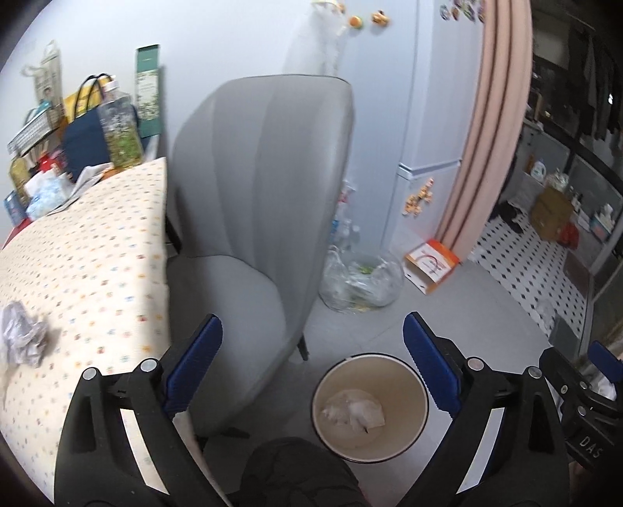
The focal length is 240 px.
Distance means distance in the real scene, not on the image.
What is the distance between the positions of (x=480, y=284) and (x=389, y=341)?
70.2 centimetres

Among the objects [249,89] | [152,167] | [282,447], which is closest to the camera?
[282,447]

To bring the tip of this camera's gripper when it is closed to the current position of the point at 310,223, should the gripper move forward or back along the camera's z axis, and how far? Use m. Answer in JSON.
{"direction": "forward", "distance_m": 0.215}

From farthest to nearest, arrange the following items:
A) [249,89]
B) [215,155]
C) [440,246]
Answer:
[440,246], [215,155], [249,89]

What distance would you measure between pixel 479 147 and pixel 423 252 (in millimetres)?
608

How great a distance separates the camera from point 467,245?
3.559 ft

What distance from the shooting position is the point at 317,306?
1.036 meters

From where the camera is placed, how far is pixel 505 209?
5.657ft

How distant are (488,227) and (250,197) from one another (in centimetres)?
185.2

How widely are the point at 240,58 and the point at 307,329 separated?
1.149 metres

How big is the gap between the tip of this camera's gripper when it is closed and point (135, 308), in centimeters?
17.6

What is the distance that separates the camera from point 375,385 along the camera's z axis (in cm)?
55.7

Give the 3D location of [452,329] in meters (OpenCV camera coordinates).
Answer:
(0.656, 0.368, 0.929)

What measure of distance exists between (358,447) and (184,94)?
1.306 m

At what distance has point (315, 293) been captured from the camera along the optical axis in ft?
1.386

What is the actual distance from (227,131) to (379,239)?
2.550ft

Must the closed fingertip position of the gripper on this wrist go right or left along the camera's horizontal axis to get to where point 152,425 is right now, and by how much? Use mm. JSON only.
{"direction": "left", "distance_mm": 41}

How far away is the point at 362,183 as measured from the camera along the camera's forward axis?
99.4cm

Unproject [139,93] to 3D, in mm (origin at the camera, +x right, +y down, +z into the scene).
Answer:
(-599, -547, 536)

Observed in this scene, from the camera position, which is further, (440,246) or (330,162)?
(440,246)

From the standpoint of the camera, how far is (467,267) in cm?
121.2

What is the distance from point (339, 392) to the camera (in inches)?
23.50

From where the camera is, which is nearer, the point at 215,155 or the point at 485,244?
the point at 215,155

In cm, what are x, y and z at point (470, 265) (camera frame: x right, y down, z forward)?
(97.0, 9.2, 122.9)

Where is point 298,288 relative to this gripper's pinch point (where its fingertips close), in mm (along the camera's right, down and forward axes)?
(-22, 33, 294)

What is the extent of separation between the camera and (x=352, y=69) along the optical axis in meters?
0.729

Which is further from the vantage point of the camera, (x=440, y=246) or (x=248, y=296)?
(x=440, y=246)
